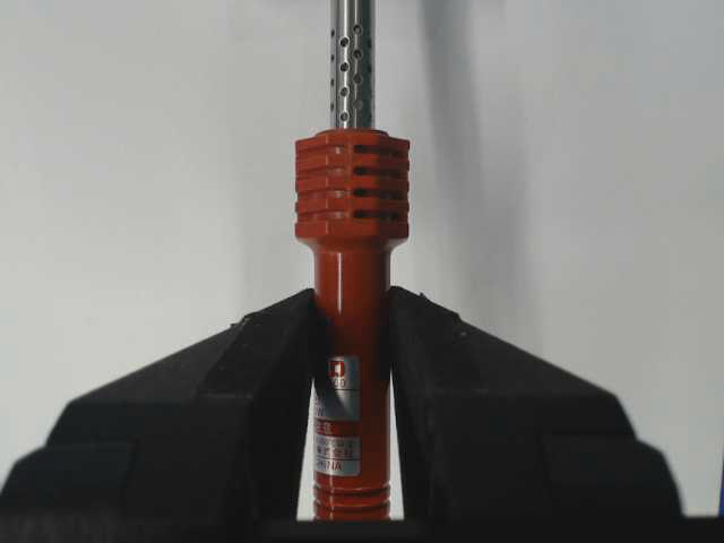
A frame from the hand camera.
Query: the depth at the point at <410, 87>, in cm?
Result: 20.4 cm
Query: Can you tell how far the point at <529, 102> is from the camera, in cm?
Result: 20.6 cm
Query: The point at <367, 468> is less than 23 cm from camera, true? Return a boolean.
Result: True
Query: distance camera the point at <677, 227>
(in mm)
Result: 215 mm
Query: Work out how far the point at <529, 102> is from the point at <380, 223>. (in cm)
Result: 8.2 cm
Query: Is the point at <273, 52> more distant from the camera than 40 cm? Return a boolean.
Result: False
